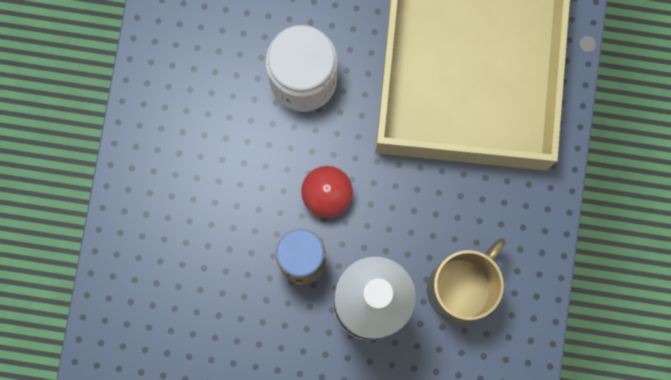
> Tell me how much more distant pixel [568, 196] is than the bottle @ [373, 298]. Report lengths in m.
Roughly 0.33 m.
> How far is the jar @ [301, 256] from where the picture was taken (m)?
The camera is 1.40 m from the jar @ [301, 256].
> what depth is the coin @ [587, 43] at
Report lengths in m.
Looks like 1.56 m.
